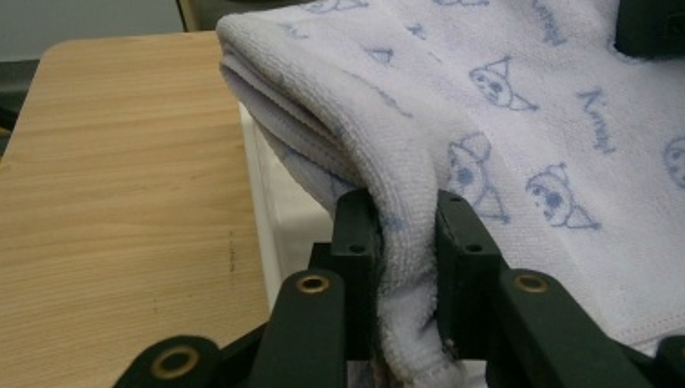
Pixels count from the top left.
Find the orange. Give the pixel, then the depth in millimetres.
Can't see any orange.
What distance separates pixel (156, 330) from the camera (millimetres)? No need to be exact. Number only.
215
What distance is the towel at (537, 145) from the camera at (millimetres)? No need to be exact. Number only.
150
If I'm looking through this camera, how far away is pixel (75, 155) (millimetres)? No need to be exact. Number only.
297
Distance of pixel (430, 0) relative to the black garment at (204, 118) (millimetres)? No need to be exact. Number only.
Black garment not visible.
